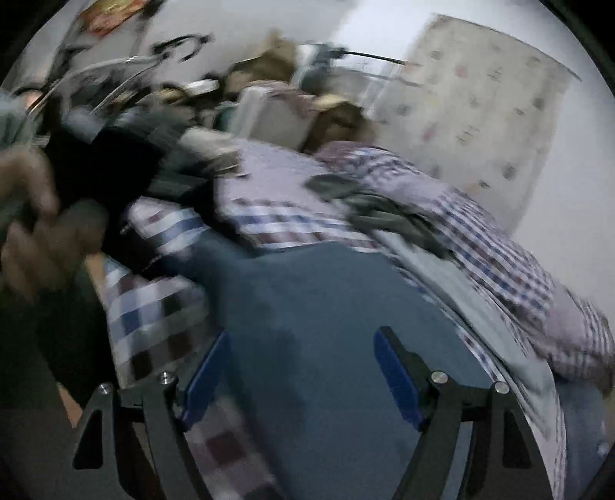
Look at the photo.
[request] depth from camera for the point at 329,114
A) 128 centimetres B) 212 centimetres C) 351 centimetres
[reply] A
[request] How far away does the point at 411,144 sit from the point where this was shot?
A) 127 centimetres B) 339 centimetres C) 555 centimetres D) 207 centimetres
[reply] A
[request] Estimate the camera's range to the point at 326,338.
A) 36 centimetres B) 66 centimetres C) 19 centimetres
[reply] C
[request] Camera distance of the point at 254,73?
A) 116 centimetres B) 202 centimetres
[reply] A
[request] From this vantage point, how far off is the point at 380,207?
A) 31 centimetres B) 56 centimetres
[reply] B
[request] How much is the distance from the point at 326,338 to the point at 329,114?
A) 80 centimetres B) 532 centimetres C) 283 centimetres D) 150 centimetres
[reply] D
[request] How far is the point at 213,100 from where the picture was taken?
A) 126 centimetres B) 84 centimetres C) 38 centimetres D) 57 centimetres
[reply] A
[request] Estimate the distance that separates the point at 440,163 and the point at 411,144.
A) 15 centimetres B) 10 centimetres C) 24 centimetres
[reply] C
